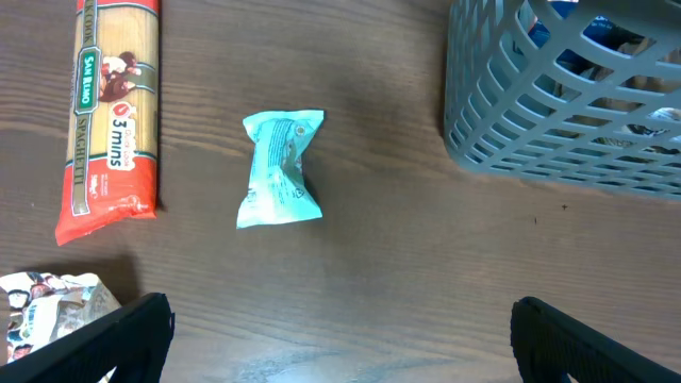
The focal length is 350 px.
**If the arms must not cross, with one working from the image's left and the other from its right, which object goes to the right arm, the white printed packet located at [62, 302] or the teal packet located at [278, 203]?**
The teal packet

**In standard image coordinates, where y grows downward, which of the teal packet located at [278, 203] or the white printed packet located at [62, 302] has the smaller y value?**
The teal packet

**Would a coin placed midway between the teal packet located at [278, 203] and the white printed packet located at [62, 302] be on the left of the white printed packet located at [62, 302] in the photo?**
No

